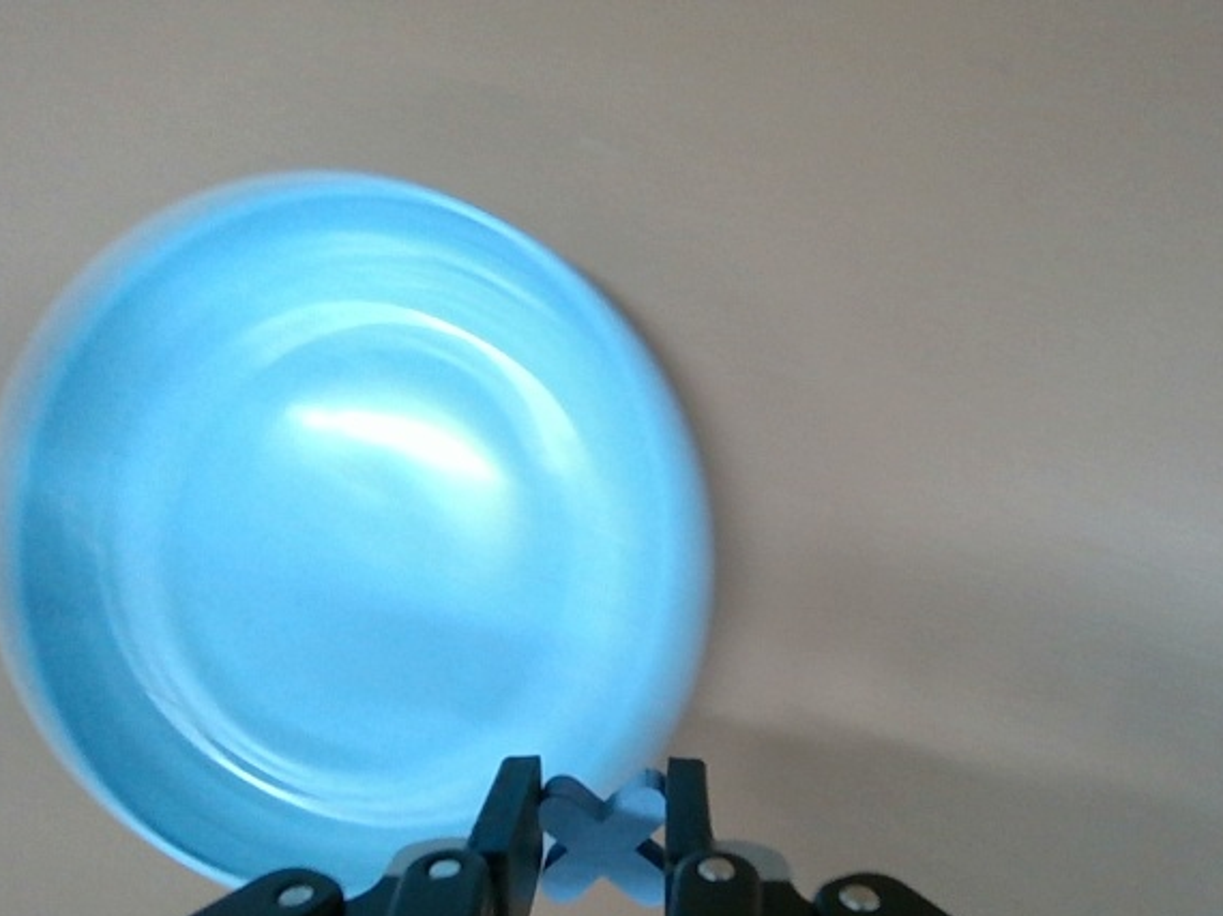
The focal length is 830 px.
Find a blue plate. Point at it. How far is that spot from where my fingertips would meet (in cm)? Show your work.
Where the fingertips would meet: at (600, 838), depth ≈ 16.4 cm
Blue plate: at (348, 513), depth ≈ 24.0 cm
Ahead = object depth - fingertip depth = 24.0 - 16.4 = 7.6 cm
Right of the fingertips ≈ -7.8 cm
Down from the fingertips ≈ -6.5 cm
Straight-line distance = sqrt(ahead^2 + right^2 + down^2) = sqrt(7.6^2 + (-7.8)^2 + (-6.5)^2) = 12.7 cm
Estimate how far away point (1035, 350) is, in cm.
22.4
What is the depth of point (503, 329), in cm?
22.7
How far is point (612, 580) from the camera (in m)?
0.229
